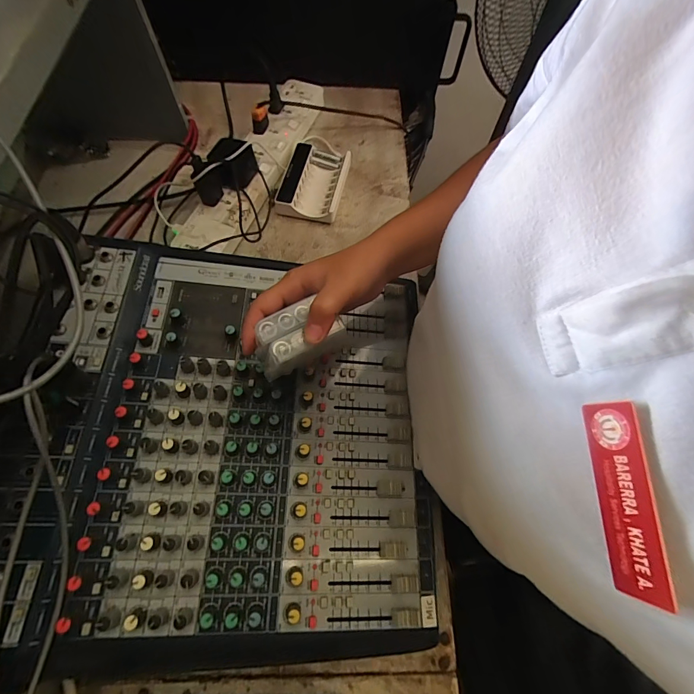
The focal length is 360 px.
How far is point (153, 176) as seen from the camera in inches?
21.62

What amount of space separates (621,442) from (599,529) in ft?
0.12

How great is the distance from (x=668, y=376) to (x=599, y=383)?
0.02 m

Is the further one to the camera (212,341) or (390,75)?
(390,75)

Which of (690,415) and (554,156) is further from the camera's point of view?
(554,156)

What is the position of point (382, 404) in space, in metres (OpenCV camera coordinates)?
(0.036, 0.059, 0.369)

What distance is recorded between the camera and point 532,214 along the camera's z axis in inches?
6.60

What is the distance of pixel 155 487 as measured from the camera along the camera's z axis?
12.04 inches

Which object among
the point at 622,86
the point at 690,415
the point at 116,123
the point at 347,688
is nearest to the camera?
the point at 690,415

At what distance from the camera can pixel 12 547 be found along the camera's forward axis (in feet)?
0.87

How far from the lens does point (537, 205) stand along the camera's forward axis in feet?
0.54

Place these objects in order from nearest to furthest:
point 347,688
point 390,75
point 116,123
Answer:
point 347,688
point 116,123
point 390,75

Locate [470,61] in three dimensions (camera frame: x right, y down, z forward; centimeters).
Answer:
(26.3, -60.9, 77.6)

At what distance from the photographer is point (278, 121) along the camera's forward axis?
1.806ft

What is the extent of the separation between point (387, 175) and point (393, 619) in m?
0.55

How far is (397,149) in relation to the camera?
0.58 m

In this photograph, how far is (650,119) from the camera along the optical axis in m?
0.14

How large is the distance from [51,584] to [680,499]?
0.38 m

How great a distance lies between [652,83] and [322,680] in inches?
17.82

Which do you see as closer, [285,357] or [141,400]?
[285,357]

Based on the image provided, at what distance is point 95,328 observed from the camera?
1.110ft

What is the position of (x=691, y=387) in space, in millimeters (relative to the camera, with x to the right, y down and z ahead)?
(117, 14, 124)

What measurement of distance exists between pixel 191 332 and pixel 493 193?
0.30 m
